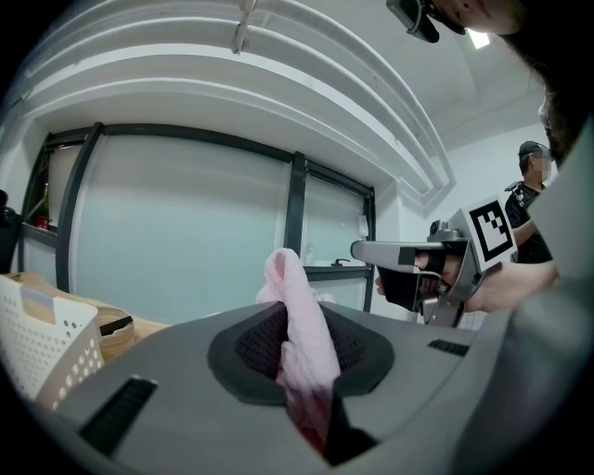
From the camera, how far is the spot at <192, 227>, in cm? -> 73.8 cm or so.
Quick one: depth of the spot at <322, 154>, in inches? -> I'd say 38.7 in.
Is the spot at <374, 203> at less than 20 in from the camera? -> nope
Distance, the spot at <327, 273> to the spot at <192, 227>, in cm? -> approx 97.8 cm
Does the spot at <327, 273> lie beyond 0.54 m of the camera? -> yep
